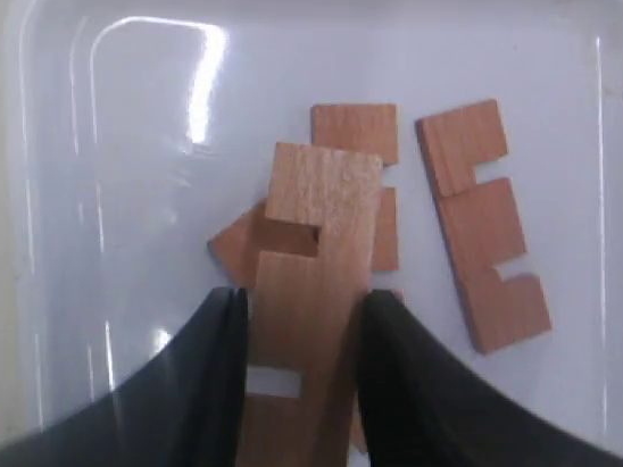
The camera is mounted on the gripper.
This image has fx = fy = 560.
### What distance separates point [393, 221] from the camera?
~16.6 centimetres

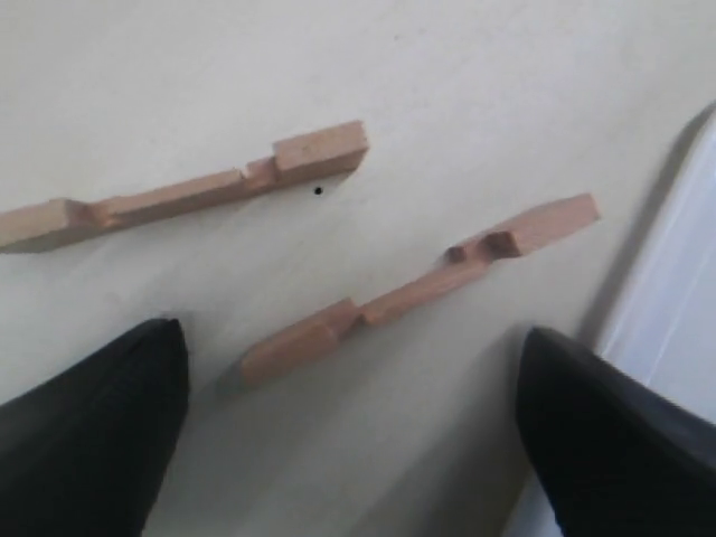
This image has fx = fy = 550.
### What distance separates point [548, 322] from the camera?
~12.8 centimetres

